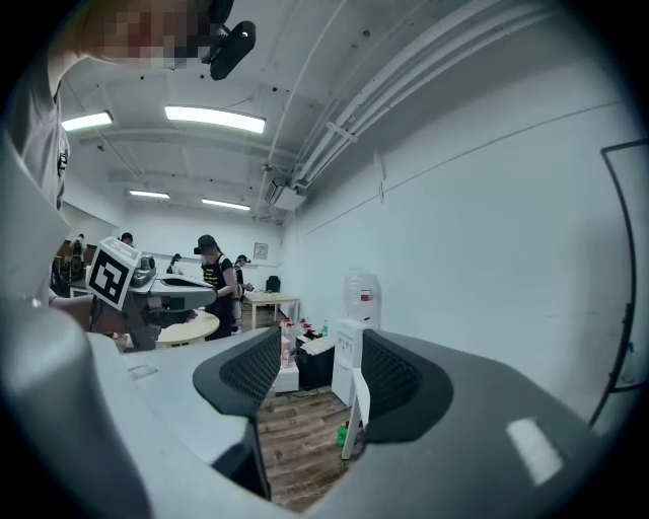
what is distance of the surface at 260,297 to the camera
Measure in feet. Answer: 9.1
what is distance of the surface at 264,284 to the camera
Measure in feet. Answer: 15.9
what is distance of the surface at 422,128 to the camera
Measure in feet. Answer: 3.4
what is distance of the surface at 275,280 to the camera
Measure in feet. Answer: 16.0
what is distance of the surface at 285,397 to the camera
Measure in feet. Answer: 3.9
